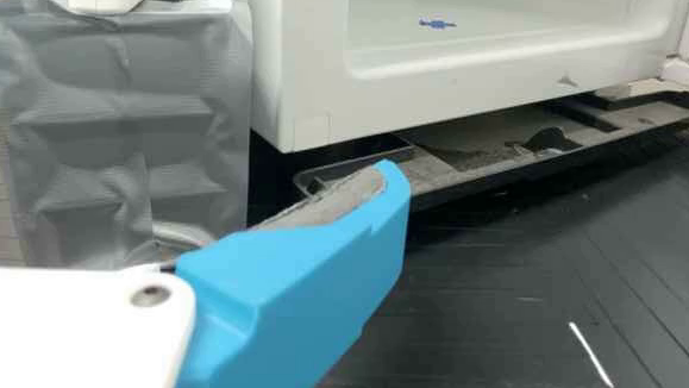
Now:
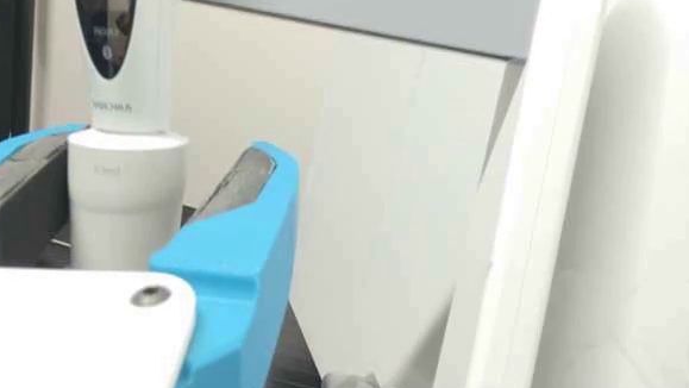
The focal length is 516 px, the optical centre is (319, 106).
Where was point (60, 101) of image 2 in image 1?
out of view
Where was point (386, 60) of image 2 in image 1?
out of view
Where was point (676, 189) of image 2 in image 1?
out of view
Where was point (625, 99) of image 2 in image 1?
out of view
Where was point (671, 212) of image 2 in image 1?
out of view
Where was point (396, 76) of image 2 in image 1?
out of view
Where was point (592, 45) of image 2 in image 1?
out of view
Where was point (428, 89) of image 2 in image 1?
out of view
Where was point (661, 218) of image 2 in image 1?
out of view
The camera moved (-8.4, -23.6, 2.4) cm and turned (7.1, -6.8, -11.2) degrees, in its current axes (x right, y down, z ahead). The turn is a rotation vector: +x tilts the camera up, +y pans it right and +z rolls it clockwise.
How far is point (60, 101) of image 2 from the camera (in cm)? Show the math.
Same point in image 1: out of view, so can't triangulate
Estimated depth ≈ 101.7 cm
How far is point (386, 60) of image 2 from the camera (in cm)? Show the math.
Same point in image 1: out of view, so can't triangulate
Estimated depth ≈ 37.7 cm
